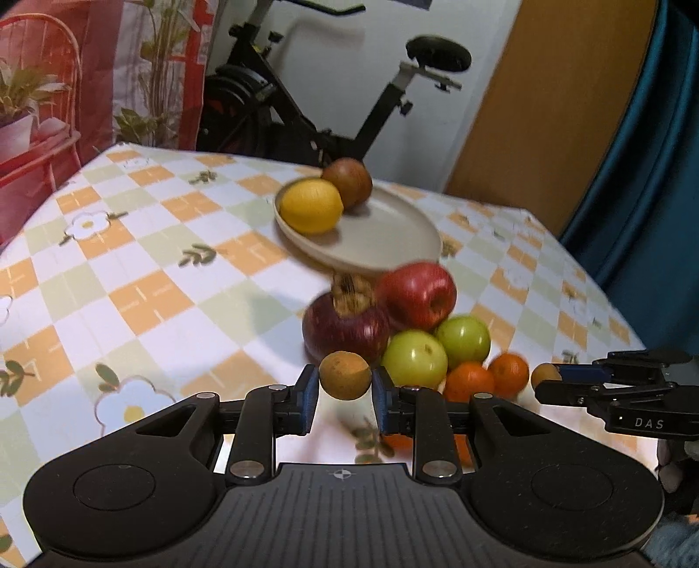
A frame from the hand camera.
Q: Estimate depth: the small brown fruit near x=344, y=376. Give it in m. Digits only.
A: 0.147
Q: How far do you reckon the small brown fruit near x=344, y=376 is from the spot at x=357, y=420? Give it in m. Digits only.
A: 0.070
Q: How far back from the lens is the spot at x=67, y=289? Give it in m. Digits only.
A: 0.201
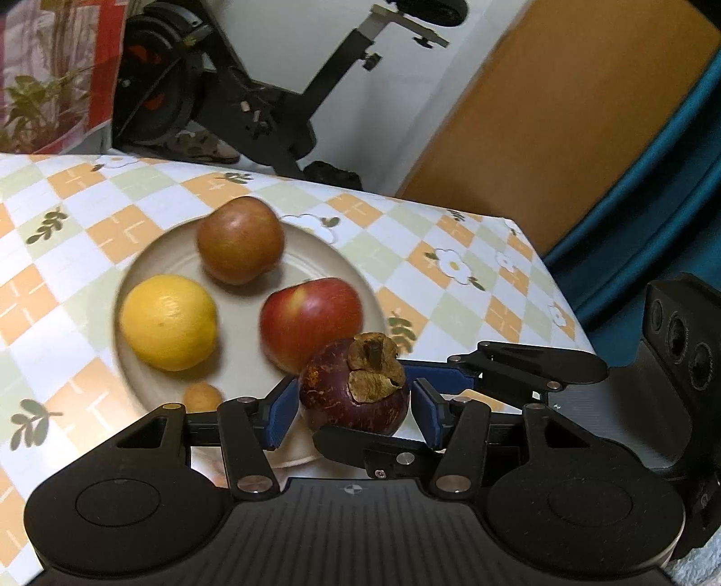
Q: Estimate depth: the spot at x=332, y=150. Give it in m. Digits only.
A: 1.125
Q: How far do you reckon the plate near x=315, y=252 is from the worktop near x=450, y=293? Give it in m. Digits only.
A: 0.159
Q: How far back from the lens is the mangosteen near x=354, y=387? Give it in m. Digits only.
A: 0.143
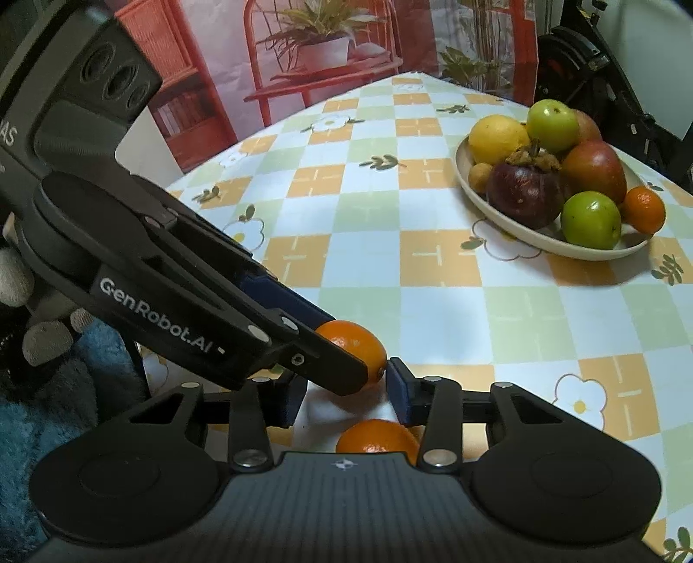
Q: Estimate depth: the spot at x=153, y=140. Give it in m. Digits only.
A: 0.759
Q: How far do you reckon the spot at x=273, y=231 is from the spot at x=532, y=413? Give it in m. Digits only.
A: 0.246
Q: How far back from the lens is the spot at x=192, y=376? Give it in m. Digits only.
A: 0.198
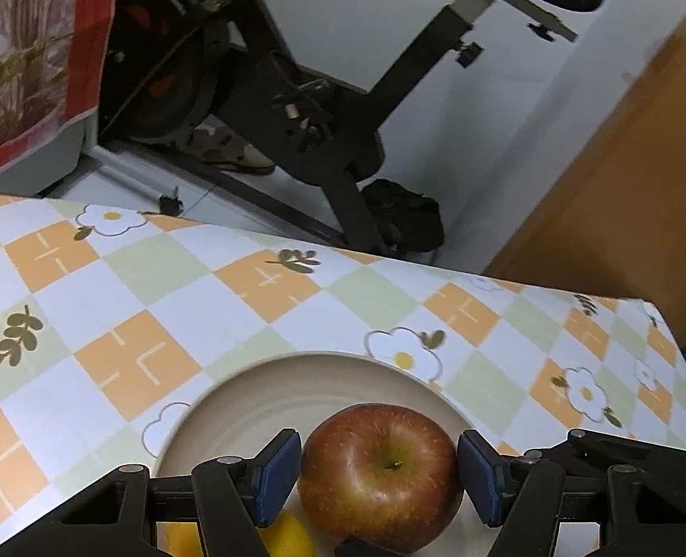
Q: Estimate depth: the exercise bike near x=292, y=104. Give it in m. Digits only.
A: 0.648
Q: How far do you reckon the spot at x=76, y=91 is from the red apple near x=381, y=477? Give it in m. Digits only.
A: 0.951
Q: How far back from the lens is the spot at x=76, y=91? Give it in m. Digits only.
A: 0.745
